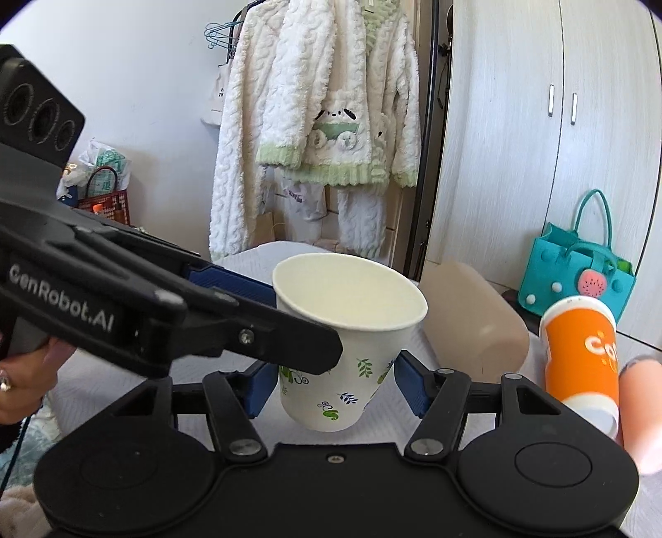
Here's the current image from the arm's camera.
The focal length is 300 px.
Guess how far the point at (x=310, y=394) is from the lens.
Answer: Estimated at 0.123 m.
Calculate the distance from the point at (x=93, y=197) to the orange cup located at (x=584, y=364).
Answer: Straight line: 1.314 m.
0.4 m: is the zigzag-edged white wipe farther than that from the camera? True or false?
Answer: I don't see any zigzag-edged white wipe in this image.
